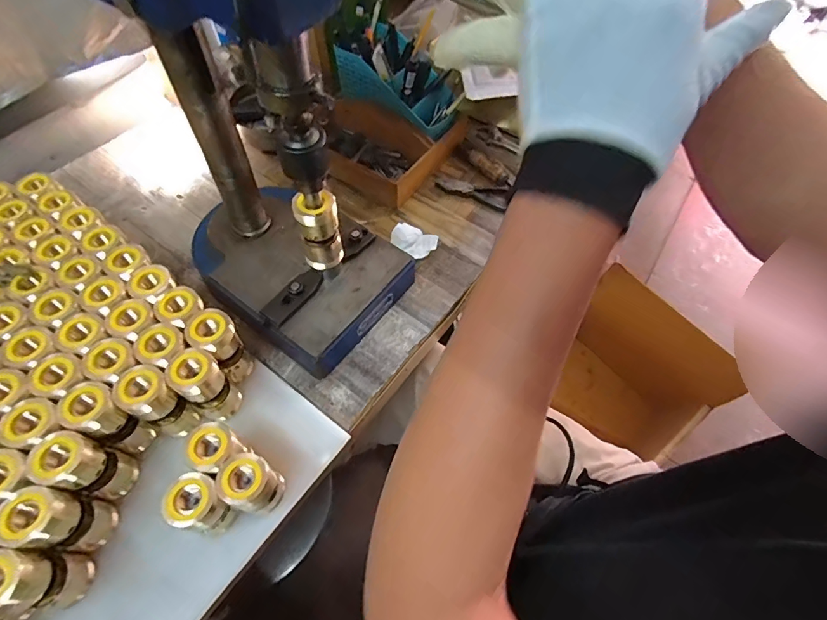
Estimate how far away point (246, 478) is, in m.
0.357
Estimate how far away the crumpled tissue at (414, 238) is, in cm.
56.9
